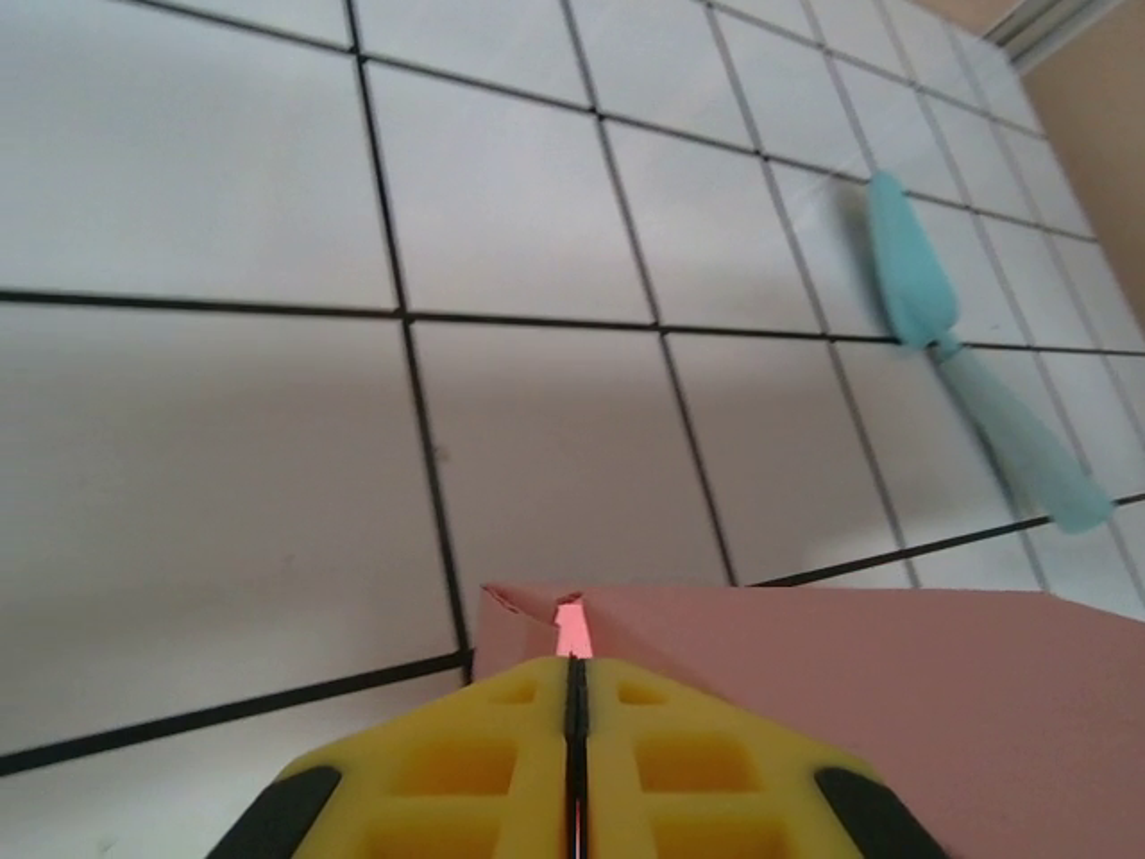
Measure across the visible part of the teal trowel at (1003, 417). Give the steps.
Actual size ~ 18.0 cm
Opposite edges: (870, 218), (1078, 530)
Size in the image = sqrt((1078 - 870)**2 + (530 - 218)**2) = 375 px
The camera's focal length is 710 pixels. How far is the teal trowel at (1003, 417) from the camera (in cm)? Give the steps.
Distance from the camera = focal length * actual size / size in the image = 710 * 18.0 / 375 = 34.1 cm
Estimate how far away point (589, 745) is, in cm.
6.8
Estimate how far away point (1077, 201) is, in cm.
57.6
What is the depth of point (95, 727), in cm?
14.1
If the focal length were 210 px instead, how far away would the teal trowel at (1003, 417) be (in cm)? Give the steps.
Distance from the camera = focal length * actual size / size in the image = 210 * 18.0 / 375 = 10.1 cm
